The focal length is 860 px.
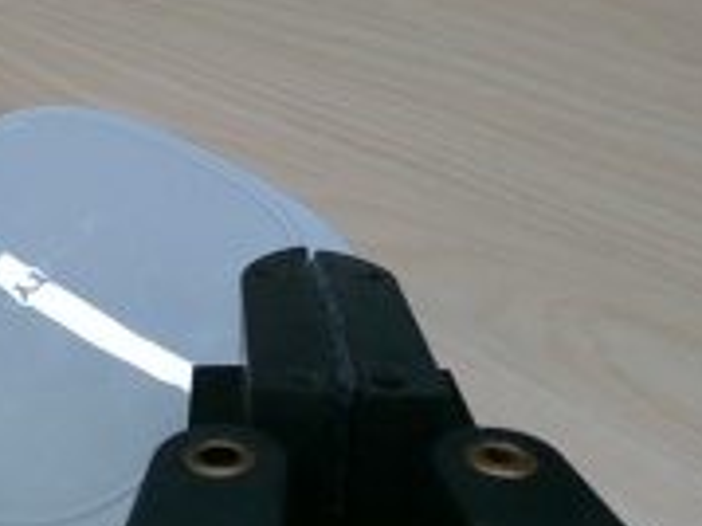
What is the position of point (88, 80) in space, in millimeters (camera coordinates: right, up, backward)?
(-109, 76, -343)

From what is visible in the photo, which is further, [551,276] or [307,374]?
[551,276]

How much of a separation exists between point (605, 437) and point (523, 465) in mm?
187

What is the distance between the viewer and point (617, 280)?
288 millimetres

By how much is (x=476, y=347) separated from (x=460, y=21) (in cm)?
17.6

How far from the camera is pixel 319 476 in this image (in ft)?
0.266

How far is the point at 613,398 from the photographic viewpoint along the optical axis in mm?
258

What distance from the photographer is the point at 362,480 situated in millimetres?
80

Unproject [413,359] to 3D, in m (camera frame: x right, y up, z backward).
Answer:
(0.006, -0.010, -0.086)

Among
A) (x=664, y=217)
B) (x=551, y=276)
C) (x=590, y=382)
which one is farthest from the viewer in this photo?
(x=664, y=217)

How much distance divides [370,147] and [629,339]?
0.376 feet

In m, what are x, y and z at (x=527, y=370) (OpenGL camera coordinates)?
(0.051, -0.032, -0.262)

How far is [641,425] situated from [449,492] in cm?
19.9

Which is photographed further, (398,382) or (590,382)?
(590,382)

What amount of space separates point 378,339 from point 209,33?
0.307 m

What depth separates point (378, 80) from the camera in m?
0.352

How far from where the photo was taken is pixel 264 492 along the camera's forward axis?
6.6cm

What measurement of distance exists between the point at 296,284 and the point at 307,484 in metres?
0.031

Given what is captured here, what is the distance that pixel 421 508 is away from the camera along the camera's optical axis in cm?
7.7

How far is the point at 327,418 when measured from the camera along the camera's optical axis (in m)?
0.080

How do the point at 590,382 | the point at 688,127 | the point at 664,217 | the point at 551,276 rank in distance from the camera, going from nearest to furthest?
the point at 590,382
the point at 551,276
the point at 664,217
the point at 688,127

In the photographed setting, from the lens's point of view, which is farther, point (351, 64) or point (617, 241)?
point (351, 64)

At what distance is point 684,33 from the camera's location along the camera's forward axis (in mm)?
386
